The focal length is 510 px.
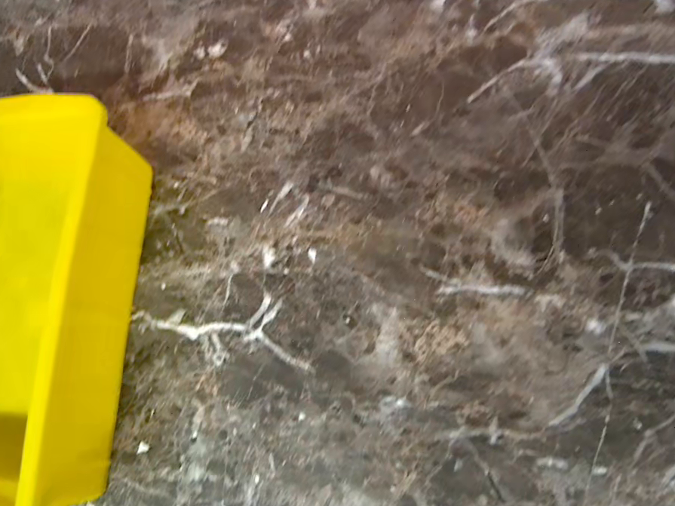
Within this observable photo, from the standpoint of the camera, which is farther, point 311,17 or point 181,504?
point 311,17

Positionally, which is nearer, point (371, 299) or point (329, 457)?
point (329, 457)

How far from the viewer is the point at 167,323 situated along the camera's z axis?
1.113ft

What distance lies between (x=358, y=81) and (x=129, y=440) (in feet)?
0.899

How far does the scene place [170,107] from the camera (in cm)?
38.9

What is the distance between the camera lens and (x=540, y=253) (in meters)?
0.301

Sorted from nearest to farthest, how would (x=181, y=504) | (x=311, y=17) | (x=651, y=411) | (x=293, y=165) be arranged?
(x=651, y=411) → (x=181, y=504) → (x=293, y=165) → (x=311, y=17)

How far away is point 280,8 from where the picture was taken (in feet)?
1.284

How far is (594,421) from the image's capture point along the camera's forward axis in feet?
0.888

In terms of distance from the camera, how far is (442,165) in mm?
328

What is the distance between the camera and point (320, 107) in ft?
1.181

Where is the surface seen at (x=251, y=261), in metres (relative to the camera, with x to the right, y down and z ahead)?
(-0.058, 0.006, 0.338)

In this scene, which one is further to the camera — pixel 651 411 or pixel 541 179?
pixel 541 179

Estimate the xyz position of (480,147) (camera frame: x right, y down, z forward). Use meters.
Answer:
(0.088, -0.061, 0.326)

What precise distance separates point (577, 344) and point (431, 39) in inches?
8.14

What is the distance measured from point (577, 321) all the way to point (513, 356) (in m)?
0.038

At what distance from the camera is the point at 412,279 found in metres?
0.312

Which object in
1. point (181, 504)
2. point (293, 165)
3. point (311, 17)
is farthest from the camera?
point (311, 17)

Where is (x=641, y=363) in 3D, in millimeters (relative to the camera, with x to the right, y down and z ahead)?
(159, 55, 274)

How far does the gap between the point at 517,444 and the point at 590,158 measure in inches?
6.32

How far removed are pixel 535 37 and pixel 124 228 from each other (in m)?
0.292

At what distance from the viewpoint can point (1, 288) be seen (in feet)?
1.194

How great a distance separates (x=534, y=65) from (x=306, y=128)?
0.493 ft
